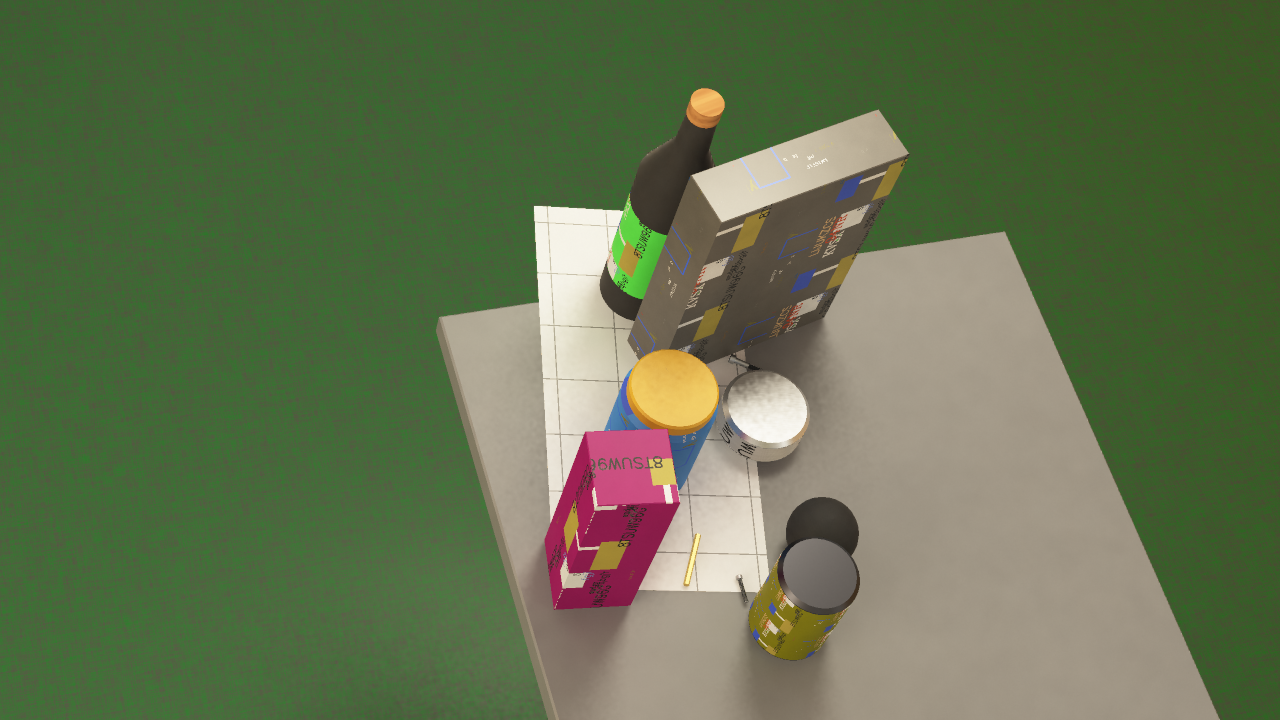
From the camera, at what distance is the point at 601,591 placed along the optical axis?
185.5 cm

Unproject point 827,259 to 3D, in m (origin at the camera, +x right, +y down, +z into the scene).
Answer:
(0.175, -0.094, 1.971)

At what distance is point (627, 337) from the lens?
2.037 m

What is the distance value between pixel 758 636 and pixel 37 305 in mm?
1295

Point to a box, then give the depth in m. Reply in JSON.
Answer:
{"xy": [611, 518], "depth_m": 1.726}

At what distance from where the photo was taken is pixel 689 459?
1889 millimetres

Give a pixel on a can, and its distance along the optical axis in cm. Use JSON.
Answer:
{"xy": [762, 415], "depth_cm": 198.2}

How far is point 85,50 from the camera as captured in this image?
2.989 metres

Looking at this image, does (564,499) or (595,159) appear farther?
(595,159)

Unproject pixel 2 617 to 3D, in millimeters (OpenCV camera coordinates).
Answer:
(-768, 310, 2546)

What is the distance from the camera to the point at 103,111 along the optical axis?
115.88 inches

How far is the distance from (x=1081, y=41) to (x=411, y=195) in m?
1.144

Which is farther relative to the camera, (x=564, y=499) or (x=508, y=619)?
(x=508, y=619)

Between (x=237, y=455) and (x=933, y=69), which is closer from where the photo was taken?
(x=237, y=455)

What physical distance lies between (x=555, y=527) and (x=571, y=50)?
4.738ft

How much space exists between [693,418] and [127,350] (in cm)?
117.3

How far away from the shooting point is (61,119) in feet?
9.589

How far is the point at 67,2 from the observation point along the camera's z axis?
3.025 meters

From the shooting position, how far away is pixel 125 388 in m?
2.734
